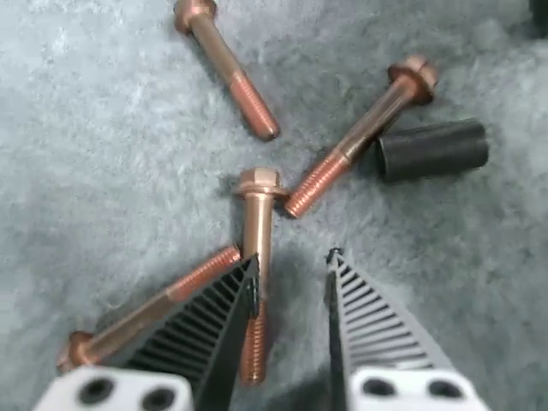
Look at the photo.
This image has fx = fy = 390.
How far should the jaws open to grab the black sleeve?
18 mm
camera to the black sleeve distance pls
I'd say 133 mm.
